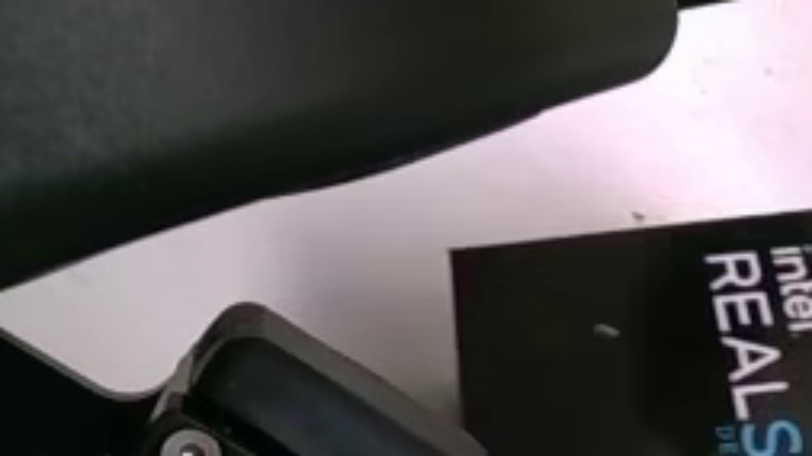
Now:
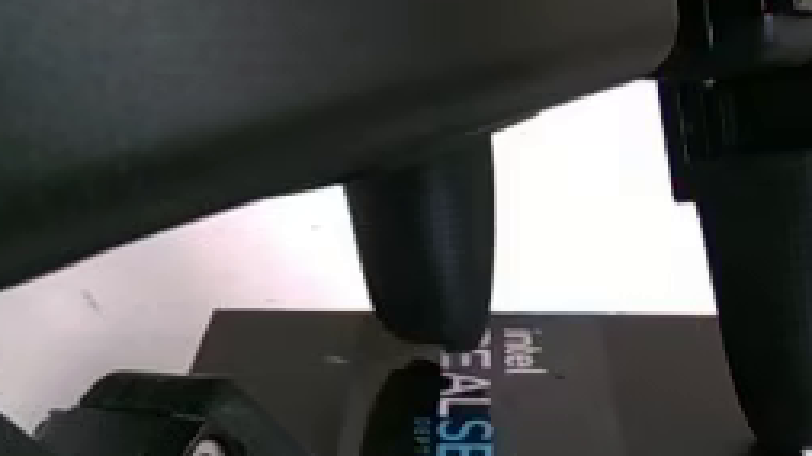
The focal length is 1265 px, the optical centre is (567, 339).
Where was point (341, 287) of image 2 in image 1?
hidden
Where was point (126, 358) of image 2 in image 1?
[301, 238]
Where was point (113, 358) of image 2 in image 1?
[290, 243]
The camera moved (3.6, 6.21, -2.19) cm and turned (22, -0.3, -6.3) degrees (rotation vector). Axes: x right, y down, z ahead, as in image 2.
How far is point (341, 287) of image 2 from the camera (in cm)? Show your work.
In image 1: hidden, so can't triangulate
Depth ~ 30.1 cm
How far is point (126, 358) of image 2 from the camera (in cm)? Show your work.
In image 1: (301, 238)
Lens distortion: small
Corrected for the turn = (301, 238) rotated by (-22, 0.3, 6.3) degrees = (283, 705)
Shift in y = 705 - 358 = 347 px
Pixels from centre = 705 - 339 = 366 px
Depth = (focal length * move down - pixels from centre * move ahead) / shift = (1265 * 6.21 - 366 * (-2.19)) / 347 = (7855.65 - (-801.54)) / 347 = 8657.19 / 347 = 24.9 cm
